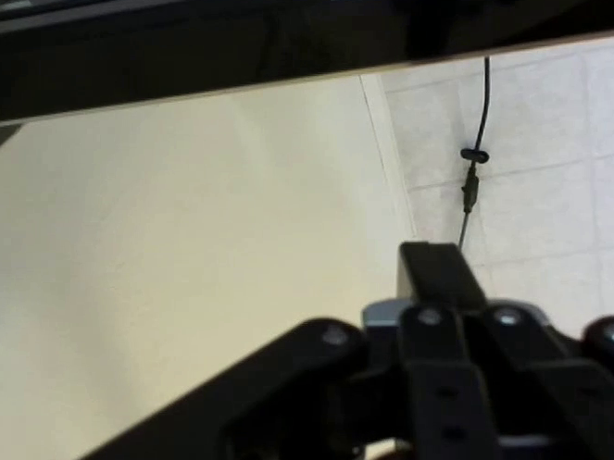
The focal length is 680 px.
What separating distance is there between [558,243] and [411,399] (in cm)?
146.3

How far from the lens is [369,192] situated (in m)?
1.095

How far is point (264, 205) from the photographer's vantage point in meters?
0.622

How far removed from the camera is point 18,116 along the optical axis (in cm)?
23.1

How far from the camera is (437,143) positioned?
139.9cm

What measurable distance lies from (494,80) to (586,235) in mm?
410

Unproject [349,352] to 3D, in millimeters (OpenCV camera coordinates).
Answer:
(7, 21, 117)

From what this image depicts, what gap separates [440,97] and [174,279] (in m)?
1.005

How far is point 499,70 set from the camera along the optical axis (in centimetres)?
126.9

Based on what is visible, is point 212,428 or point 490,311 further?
point 490,311

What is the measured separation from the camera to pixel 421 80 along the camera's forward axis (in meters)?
1.330

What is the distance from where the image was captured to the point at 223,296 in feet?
1.695

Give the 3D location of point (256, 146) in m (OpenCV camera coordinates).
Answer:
(-0.046, -0.077, 0.627)

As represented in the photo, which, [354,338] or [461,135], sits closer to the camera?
[354,338]

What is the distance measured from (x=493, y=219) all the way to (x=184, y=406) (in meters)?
1.423

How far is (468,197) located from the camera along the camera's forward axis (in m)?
1.434

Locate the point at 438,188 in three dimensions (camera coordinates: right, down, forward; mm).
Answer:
(283, -90, 1458)

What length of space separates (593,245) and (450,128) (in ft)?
1.333

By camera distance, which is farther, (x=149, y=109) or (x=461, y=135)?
(x=461, y=135)

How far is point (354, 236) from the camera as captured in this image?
94.1 centimetres

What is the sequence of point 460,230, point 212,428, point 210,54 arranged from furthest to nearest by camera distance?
point 460,230, point 210,54, point 212,428

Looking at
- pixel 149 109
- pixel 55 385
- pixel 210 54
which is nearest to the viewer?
pixel 210 54

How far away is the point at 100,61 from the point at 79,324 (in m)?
0.181
